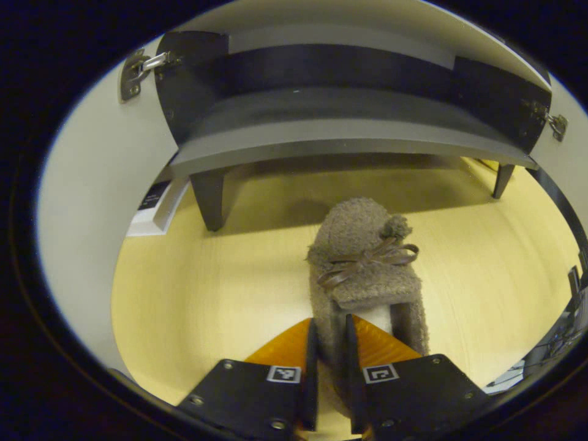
Q1. What's the spatial distance between the surface at 396,350 and the surface at 174,305 in m?
A1. 0.207 meters.

Q2. What's the spatial distance between the surface at 185,339 and the surface at 283,351 in m?
A2. 0.137 meters.

Q3. What's the spatial distance between the surface at 189,342 and the surface at 385,294 in m?
A3. 0.187 meters.

Q4. Find the distance between the surface at 174,305 and the camera. [m]
A4. 0.164 meters.

Q5. Judge whether the surface at 396,350 lies more than 0.034 meters away from the camera. Return a boolean.
A5. True

